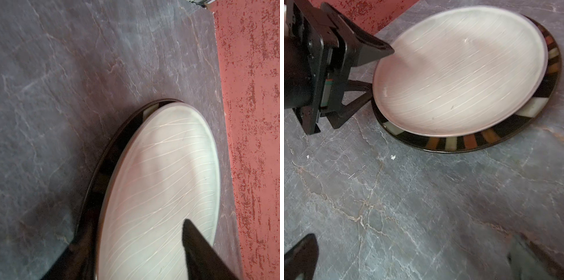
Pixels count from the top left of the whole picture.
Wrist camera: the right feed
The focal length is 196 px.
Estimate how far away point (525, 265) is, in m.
0.078
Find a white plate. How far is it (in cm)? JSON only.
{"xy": [460, 67], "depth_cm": 25.1}
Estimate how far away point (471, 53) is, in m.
0.255
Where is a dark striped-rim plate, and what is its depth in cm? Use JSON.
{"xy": [466, 141], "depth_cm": 19.1}
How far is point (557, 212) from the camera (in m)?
0.159
